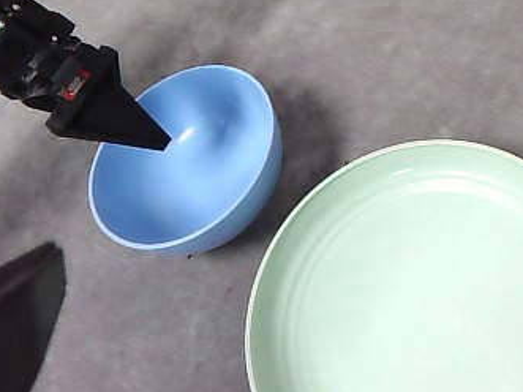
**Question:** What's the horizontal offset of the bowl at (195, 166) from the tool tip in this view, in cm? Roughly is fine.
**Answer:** Roughly 9cm to the left for the bowl at (195, 166).

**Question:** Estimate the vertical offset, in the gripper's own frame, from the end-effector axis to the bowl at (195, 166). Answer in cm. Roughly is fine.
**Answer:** In the gripper frame, the vertical correction needed to align with the bowl at (195, 166) is 16cm down.

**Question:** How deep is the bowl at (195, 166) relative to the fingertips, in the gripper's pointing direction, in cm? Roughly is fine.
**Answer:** 34cm along the approach axis.

